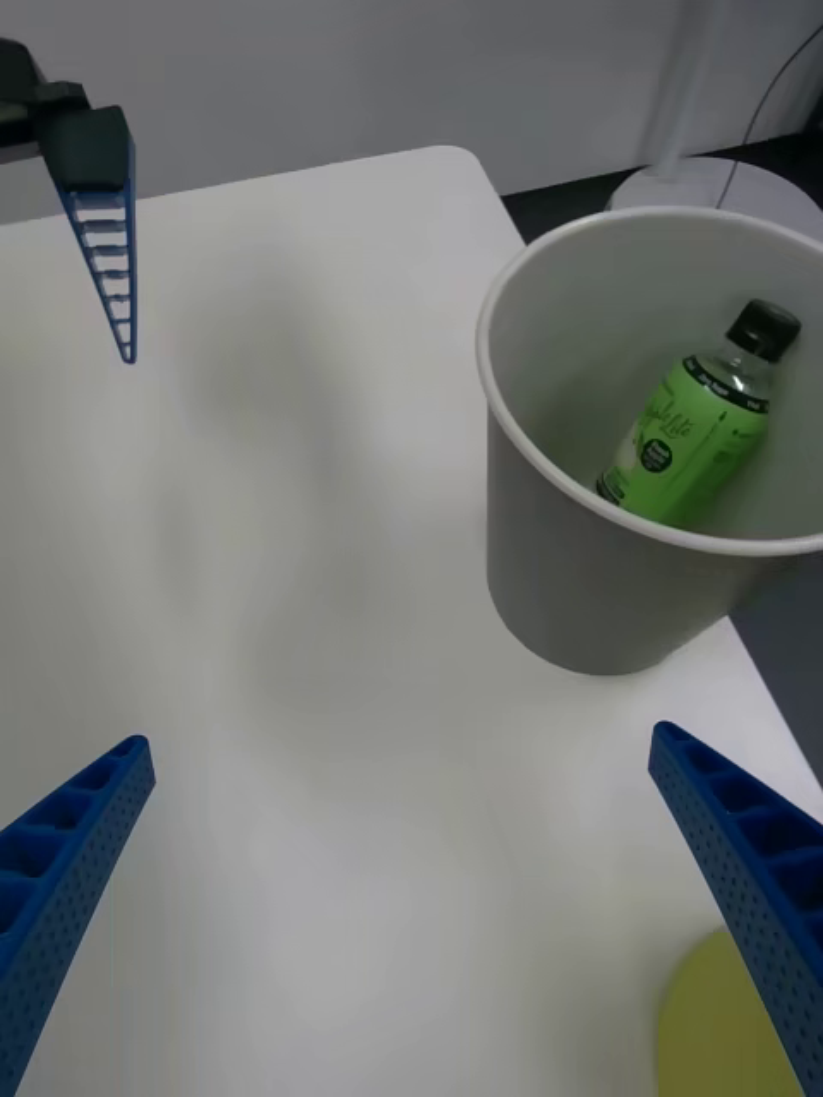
(1) Taking depth into account, what's the distance between the bottle at (693, 432) and the black cap at (763, 329)?
Solution: ~6 cm
(2) width check, the black cap vs 7.1 cm: is it wider
Solution: no
